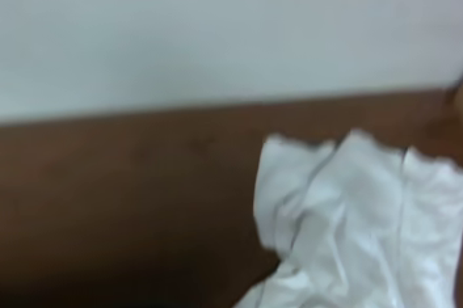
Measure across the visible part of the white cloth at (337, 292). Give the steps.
Real size ≈ 28.0 cm
Opposite edges: (243, 299), (452, 285)
Size in pixels = √((452 − 243)² + (299 − 285)²) = 209 px
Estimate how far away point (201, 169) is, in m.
0.642
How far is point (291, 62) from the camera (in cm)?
65.2
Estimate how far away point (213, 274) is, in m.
0.564
